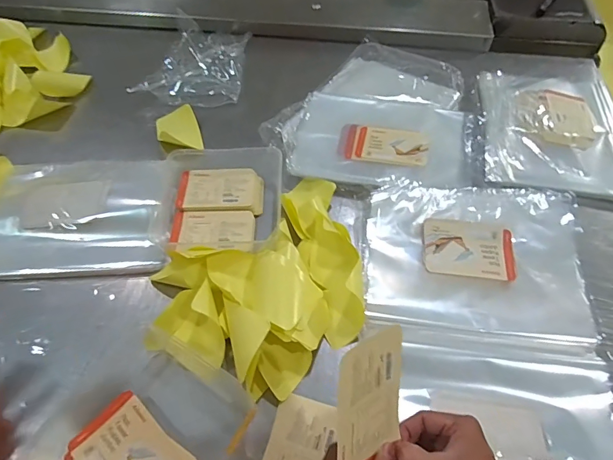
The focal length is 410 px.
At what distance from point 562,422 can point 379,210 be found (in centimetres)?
36.3

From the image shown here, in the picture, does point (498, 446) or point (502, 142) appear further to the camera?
point (502, 142)

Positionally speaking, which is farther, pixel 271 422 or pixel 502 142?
pixel 502 142

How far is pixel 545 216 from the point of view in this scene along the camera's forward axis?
0.622m

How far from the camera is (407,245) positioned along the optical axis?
2.060 feet

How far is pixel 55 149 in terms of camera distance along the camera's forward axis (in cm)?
83.0

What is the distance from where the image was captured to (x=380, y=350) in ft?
1.126

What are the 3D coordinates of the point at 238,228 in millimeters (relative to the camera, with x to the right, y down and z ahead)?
(-109, -3, 654)

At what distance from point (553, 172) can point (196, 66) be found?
751mm

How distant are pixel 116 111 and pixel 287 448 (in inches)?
28.88

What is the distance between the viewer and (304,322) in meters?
0.542

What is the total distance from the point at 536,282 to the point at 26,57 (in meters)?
1.135

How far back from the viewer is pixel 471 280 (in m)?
0.595

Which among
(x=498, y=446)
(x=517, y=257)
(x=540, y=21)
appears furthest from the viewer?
(x=540, y=21)

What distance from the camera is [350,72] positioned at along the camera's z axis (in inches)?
35.23

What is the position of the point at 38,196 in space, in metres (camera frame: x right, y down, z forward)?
(-0.500, -0.062, 0.760)

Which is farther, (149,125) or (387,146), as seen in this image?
(149,125)

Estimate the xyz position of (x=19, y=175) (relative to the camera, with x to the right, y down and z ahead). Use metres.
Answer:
(-0.535, -0.102, 0.761)

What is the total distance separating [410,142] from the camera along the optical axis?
2.457ft

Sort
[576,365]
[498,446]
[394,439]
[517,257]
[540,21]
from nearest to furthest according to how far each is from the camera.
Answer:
[394,439] < [498,446] < [576,365] < [517,257] < [540,21]

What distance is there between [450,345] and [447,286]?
84 millimetres

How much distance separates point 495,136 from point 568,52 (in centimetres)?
42.8

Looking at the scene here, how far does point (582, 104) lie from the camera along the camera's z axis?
808 mm
